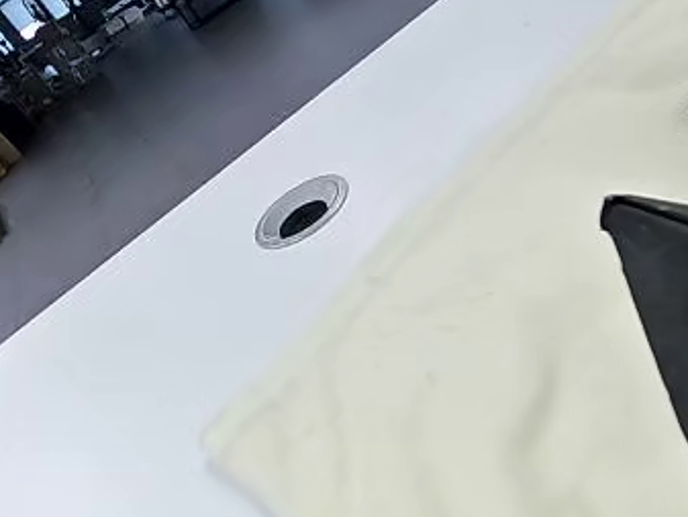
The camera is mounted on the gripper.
Could you tell me how far apart the spot at (176, 405) and the spot at (519, 125) really are? (in millimetres) Return JSON. Answer: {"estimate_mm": 233}
Could you tell me how far apart the spot at (470, 52) and the spot at (339, 327) really are? (in millimetres) Return JSON. Answer: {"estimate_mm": 292}
Could you tell me how far apart the spot at (637, 50) and the spot at (217, 252) really are? (in millimetres) Return JSON. Answer: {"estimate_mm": 290}
